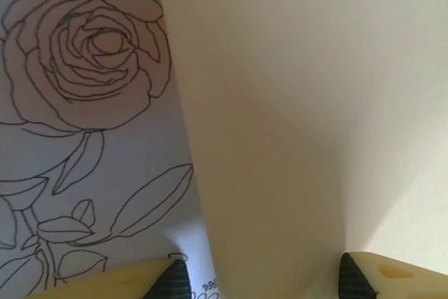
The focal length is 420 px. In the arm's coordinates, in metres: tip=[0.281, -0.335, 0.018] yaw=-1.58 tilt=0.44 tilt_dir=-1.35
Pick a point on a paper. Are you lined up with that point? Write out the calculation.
Paper: pixel (50, 175)
Going straight down, the gripper lands at: (253, 263)
Error right in the image ≈ -0.038 m
Error up in the image ≈ 0.031 m
Image right, in the arm's axes = (cos(yaw), sin(yaw)) = (cos(-1.58), sin(-1.58)) = (-0.009, -1.000)
Image up, in the arm's axes = (-sin(yaw), cos(yaw)) = (1.000, -0.009)
Move = error right × image right + error up × image up = -0.038 × (-0.009, -1.000) + 0.031 × (1.000, -0.009) = (0.031, 0.038) m
Target = tip + move = (0.281, -0.335) + (0.031, 0.038) = (0.312, -0.297) m
Length of the move = √(0.031² + 0.038²) = 0.049 m
Lined up (within 0.02 m)? 0.049 ≥ 0.02, so no
